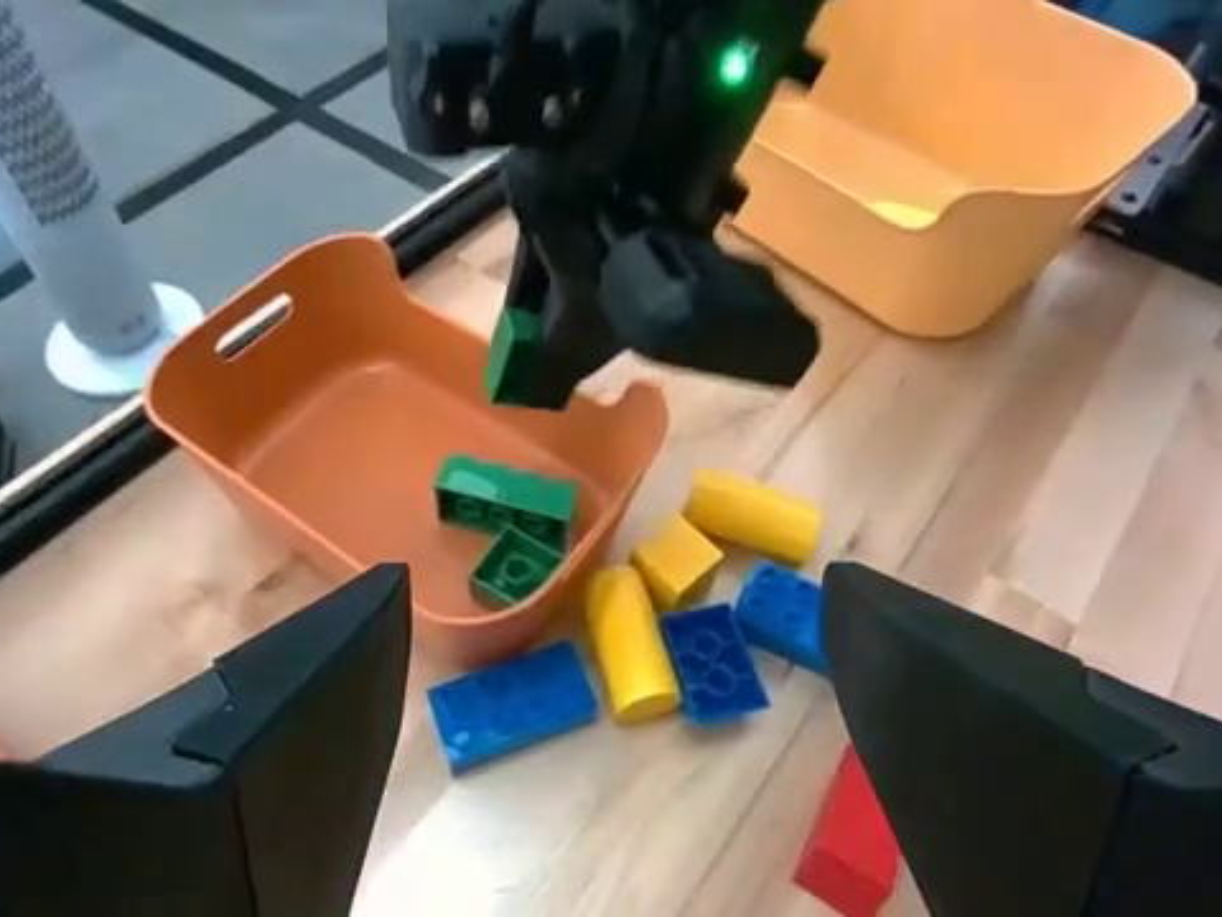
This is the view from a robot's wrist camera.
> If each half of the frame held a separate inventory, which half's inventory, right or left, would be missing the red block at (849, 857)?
left
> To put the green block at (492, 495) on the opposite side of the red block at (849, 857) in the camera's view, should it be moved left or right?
right
